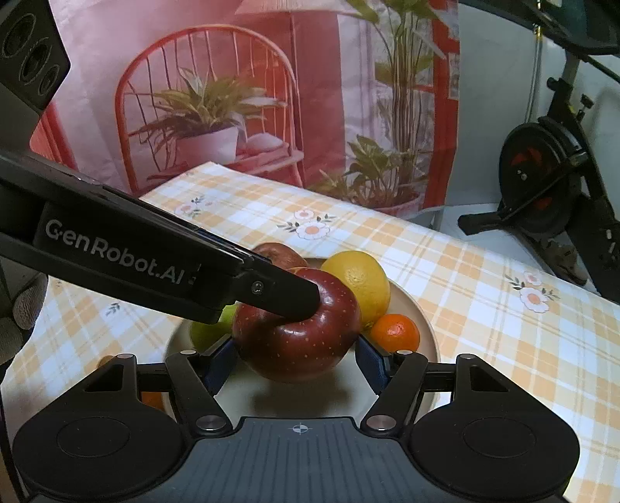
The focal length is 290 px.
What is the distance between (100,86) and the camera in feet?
1.333

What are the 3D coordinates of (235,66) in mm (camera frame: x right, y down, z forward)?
(-129, -429, 486)

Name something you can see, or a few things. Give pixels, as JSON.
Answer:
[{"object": "green fruit", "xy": [209, 329]}]

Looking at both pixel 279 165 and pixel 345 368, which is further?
pixel 279 165

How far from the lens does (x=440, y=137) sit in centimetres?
71.0

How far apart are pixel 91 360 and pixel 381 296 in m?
0.274

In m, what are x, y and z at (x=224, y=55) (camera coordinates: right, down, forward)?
(-0.151, -0.446, 0.461)

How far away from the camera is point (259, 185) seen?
0.457m

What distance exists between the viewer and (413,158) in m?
0.743

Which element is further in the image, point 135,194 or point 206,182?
point 135,194

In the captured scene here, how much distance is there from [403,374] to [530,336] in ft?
0.704

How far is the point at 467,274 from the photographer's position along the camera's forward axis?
26.2 cm

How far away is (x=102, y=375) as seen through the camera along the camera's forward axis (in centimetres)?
6.8

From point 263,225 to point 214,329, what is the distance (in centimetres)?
19.7

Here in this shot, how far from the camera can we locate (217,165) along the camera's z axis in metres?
0.560

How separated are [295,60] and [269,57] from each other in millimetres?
59

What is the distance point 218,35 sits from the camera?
0.427 m

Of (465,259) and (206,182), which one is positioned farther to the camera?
(206,182)
